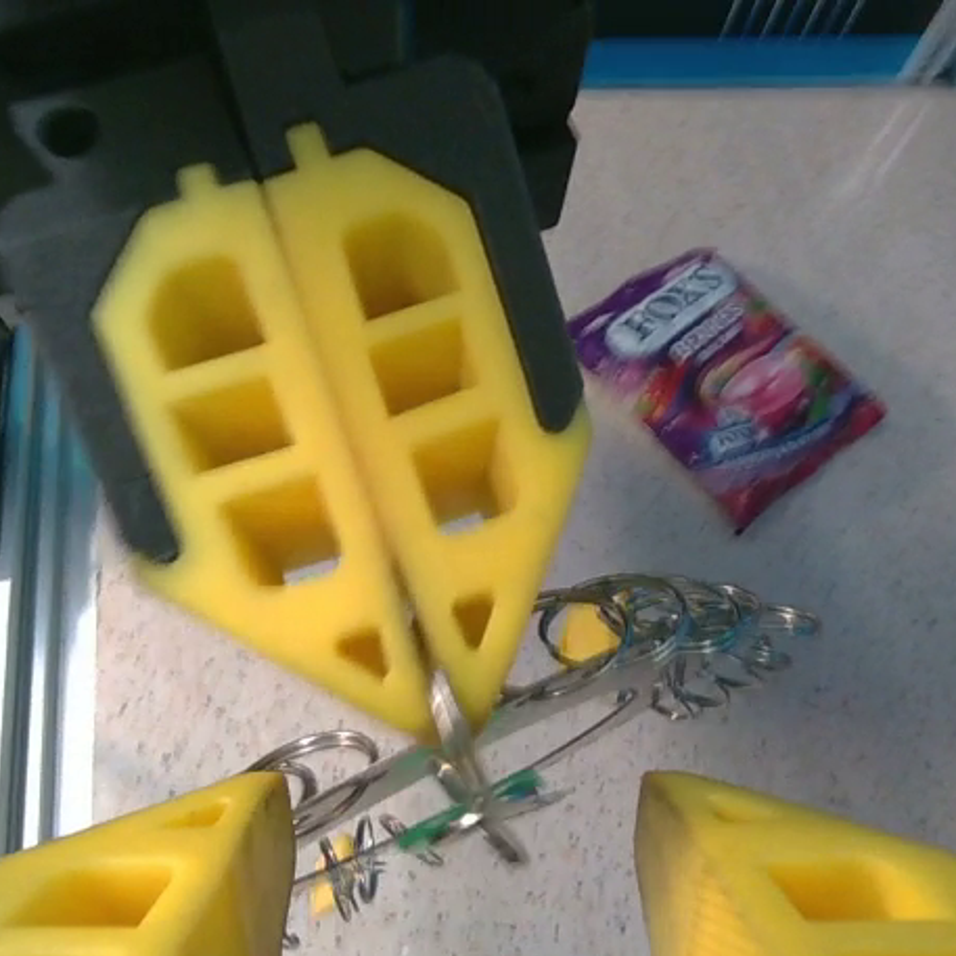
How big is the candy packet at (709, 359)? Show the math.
True size: about 16.0 cm
Endpoints: (634, 278), (813, 472)
Apparent size = sqrt((813 - 634)^2 + (472 - 278)^2) = 264 px
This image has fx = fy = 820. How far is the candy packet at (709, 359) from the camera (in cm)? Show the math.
Depth = focal length * true size / apparent size = 820 * 16.0 / 264 = 49.7 cm
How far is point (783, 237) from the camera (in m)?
0.564
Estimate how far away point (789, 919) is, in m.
0.061
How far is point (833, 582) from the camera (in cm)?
44.6
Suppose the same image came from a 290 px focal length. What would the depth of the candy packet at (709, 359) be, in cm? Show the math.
Depth = focal length * true size / apparent size = 290 * 16.0 / 264 = 17.6 cm
